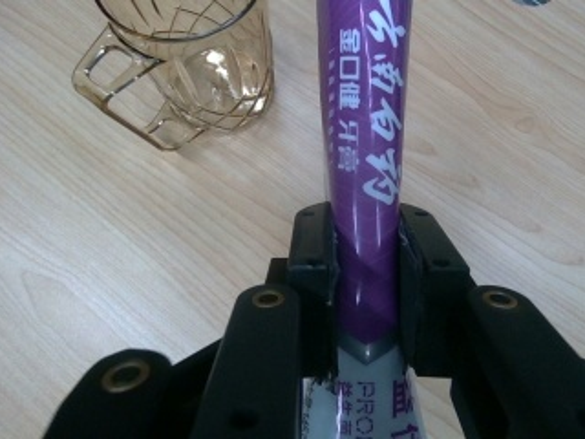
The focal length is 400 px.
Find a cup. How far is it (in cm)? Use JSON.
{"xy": [194, 41], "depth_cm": 16.8}
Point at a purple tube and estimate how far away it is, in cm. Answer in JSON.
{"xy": [362, 24], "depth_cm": 7.6}
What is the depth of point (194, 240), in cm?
24.7
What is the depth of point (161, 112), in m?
0.25
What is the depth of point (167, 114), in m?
0.25
